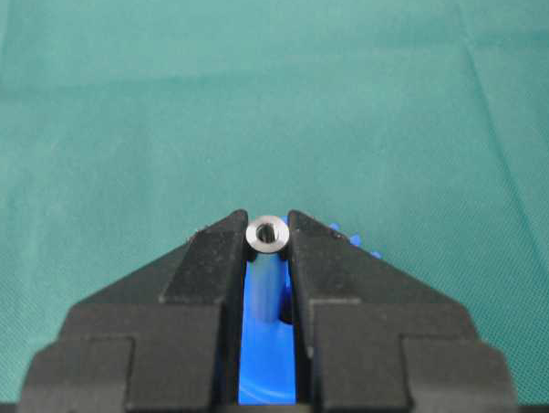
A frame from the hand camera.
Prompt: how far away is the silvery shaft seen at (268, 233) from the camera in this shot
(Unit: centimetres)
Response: 14.3 centimetres.

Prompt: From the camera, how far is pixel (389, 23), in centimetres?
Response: 31.0 centimetres.

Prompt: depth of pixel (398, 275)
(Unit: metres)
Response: 0.108 metres.

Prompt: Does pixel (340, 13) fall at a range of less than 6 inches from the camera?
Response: No.

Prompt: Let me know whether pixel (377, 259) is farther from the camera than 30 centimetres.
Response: No.

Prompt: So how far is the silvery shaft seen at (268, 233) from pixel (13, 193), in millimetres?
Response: 175 millimetres.

